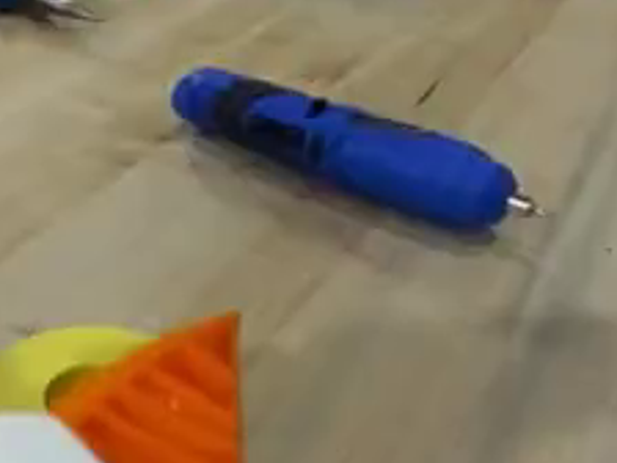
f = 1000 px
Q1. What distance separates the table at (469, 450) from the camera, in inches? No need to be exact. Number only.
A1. 16

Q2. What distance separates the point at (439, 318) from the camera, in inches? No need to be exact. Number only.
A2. 19

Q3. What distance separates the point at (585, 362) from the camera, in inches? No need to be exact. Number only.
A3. 18

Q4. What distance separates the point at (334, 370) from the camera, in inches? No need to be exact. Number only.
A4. 17

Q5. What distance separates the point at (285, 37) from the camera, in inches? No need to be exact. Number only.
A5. 30

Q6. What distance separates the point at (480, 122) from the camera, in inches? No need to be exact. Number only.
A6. 27

